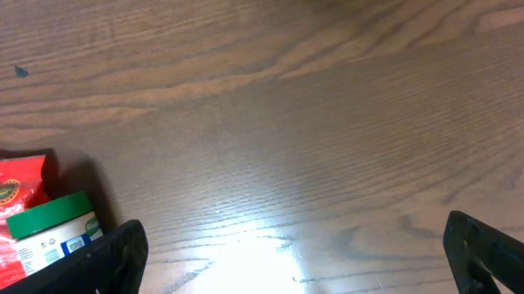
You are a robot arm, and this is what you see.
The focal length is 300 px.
[request] How much space is there between your fingertips and the red snack packet? I need it in inches.
[reply] The gap is 13.8 inches.
[request] In the approach direction, what's the distance between the fingertips and the barcode near (51, 252)? I need it in inches.
[reply] Approximately 5.1 inches.
[request] Relative to the hand, does the barcode near (51, 252) fall on the left or right?
[reply] Left, as far as I can tell.
[request] vertical offset of the barcode near (51, 252) from the tool axis in the gripper's own frame? I need it in inches.
[reply] It's 5.6 inches down.
